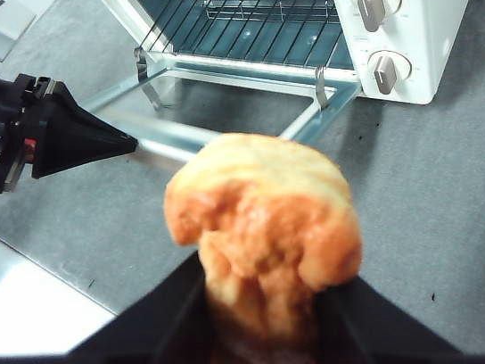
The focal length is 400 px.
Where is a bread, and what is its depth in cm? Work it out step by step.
Position in the image: (262, 230)
Endpoints: (198, 248), (361, 248)
Apparent size = 361 - 198 = 163 px
Physical size ~ 3.5 cm
Depth = focal length * physical size / apparent size = 400 * 3.5 / 163 = 8.6 cm
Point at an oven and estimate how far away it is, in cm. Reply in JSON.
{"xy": [432, 16], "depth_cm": 29.7}
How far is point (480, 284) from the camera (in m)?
0.306
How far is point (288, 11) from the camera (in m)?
0.514
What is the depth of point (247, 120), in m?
0.481
